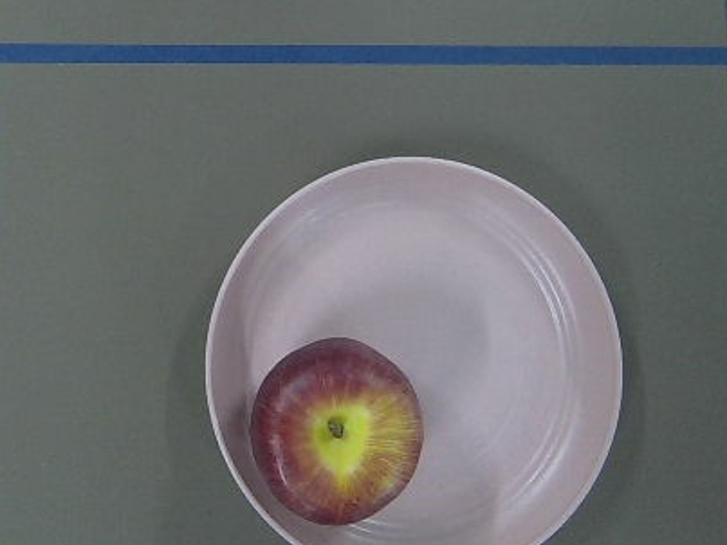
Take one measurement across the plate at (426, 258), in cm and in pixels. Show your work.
True size ≈ 20.0 cm
Opposite edges: (206, 371), (621, 371)
Apparent size = 621 - 206 = 415 px
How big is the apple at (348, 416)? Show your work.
True size ≈ 7.5 cm
Opposite edges: (272, 493), (397, 368)
Apparent size = √((397 - 272)² + (493 - 368)²) = 177 px
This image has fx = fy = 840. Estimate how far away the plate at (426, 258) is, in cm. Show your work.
Depth = focal length · true size / apparent size = 840 · 20.0 / 415 = 40.5 cm
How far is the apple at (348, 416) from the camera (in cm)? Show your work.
Depth = focal length · true size / apparent size = 840 · 7.5 / 177 = 35.6 cm
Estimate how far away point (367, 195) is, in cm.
42.3
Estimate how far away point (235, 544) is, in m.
0.412
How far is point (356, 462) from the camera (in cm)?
35.0
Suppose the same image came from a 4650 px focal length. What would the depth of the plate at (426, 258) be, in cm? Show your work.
Depth = focal length · true size / apparent size = 4650 · 20.0 / 415 = 224.1 cm
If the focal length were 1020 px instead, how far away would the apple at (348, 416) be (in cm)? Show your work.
Depth = focal length · true size / apparent size = 1020 · 7.5 / 177 = 43.2 cm
